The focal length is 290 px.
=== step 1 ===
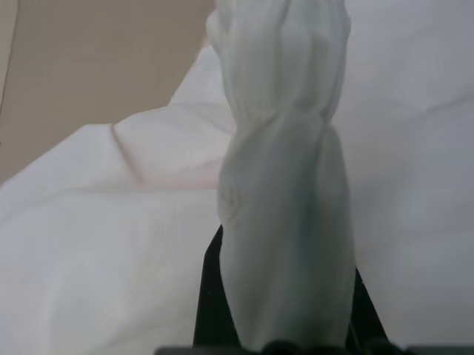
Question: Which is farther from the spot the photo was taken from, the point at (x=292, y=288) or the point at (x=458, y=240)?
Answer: the point at (x=458, y=240)

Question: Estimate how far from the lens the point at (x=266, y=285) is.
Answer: 2.9 inches

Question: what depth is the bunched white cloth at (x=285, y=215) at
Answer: 3.2 inches

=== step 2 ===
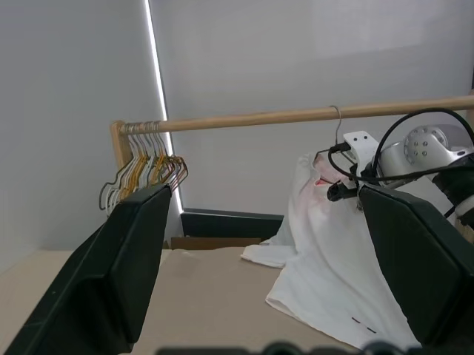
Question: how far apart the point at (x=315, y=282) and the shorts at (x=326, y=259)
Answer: 2.6 inches

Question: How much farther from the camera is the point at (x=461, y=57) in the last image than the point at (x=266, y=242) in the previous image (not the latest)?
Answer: 31.7 inches

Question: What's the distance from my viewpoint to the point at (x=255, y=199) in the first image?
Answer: 3.4 inches

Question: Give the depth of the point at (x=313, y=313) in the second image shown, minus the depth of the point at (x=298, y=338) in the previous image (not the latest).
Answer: 16.2 inches

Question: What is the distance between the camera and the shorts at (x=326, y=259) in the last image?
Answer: 23.4 inches

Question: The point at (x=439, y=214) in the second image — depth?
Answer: 3.0 inches

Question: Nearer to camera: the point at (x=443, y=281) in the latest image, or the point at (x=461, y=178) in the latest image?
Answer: the point at (x=443, y=281) in the latest image

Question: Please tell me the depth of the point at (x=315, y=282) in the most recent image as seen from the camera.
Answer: 21.6 inches

